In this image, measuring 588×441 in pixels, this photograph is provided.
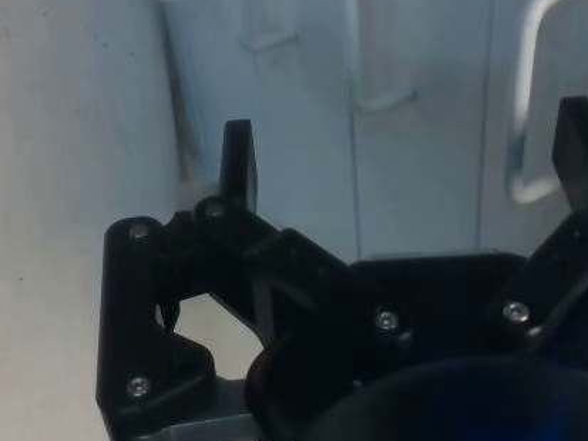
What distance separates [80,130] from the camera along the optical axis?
49.0 centimetres

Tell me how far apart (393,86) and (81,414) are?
0.371 m

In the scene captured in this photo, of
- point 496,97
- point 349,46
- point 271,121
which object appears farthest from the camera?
point 271,121

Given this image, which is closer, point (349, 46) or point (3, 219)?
point (349, 46)

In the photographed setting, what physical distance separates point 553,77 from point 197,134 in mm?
288

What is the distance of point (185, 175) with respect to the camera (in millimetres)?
541

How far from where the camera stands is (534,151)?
27.6 centimetres

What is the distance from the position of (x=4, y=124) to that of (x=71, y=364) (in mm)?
178

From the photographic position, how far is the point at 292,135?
1.371ft

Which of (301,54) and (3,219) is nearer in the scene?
(301,54)

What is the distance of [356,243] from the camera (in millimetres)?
410

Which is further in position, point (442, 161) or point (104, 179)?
point (104, 179)

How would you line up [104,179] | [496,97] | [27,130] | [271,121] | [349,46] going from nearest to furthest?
1. [496,97]
2. [349,46]
3. [271,121]
4. [27,130]
5. [104,179]

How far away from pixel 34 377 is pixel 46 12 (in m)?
0.236

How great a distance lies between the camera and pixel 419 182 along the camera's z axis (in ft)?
1.137

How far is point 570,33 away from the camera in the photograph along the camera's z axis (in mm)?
250

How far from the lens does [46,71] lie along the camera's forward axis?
46.3 cm

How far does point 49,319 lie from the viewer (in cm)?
53.9

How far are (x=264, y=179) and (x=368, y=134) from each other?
0.114m

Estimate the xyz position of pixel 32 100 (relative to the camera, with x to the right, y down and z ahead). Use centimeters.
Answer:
(-14.0, -6.4, 46.6)

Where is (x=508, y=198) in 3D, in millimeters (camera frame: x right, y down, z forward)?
(76, -8, 306)

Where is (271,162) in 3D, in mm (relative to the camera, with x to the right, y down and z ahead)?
(-12, -30, 449)

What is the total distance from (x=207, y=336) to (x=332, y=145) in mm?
273
